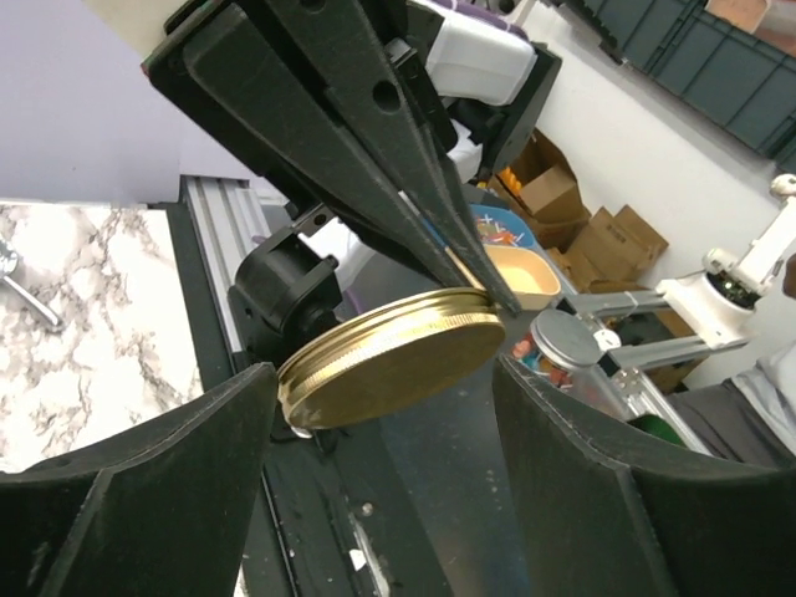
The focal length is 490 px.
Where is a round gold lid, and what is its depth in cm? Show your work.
Position in the image: (391, 357)
Edge pixels: (281, 401), (496, 315)
Span in pixels = √((496 − 281)² + (401 − 315)²) = 232 px
True span ≈ 7.1 cm
Distance from the camera = focal length × true span ÷ span in pixels = 490 × 7.1 ÷ 232 = 15.0 cm
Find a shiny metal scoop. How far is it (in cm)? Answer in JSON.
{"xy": [9, 258], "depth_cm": 47.4}
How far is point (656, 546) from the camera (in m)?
0.054
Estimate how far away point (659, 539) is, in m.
0.053
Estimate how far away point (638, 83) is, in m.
2.305
